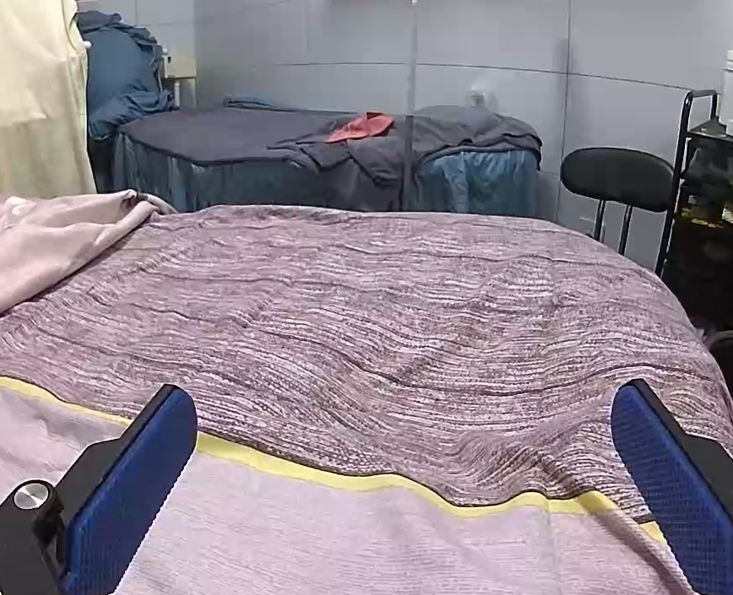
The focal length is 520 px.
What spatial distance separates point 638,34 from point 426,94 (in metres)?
0.76

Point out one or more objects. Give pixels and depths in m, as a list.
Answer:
- purple knit blanket (369,315): 0.446 m

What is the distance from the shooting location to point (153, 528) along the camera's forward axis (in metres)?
0.22

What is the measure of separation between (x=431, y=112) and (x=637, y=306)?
3.229ft

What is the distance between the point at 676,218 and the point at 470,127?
1.840ft

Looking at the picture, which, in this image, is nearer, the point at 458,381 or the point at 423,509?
the point at 423,509

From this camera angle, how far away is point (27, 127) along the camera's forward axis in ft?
4.12

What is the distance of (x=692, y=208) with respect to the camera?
2.455ft

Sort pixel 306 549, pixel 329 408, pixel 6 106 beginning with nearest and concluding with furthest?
pixel 306 549 → pixel 329 408 → pixel 6 106

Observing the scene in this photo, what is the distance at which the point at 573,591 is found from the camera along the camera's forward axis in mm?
168

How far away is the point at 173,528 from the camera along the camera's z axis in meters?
0.22

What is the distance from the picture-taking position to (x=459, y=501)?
24.6 centimetres

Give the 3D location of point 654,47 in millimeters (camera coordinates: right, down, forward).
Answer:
(728, -621, 1057)

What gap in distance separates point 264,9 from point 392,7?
84.9 centimetres

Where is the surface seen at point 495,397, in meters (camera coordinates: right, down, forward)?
(0.095, 0.076, 0.379)

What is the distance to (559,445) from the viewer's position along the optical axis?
276 millimetres

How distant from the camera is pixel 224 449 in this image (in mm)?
280

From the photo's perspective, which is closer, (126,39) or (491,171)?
(491,171)
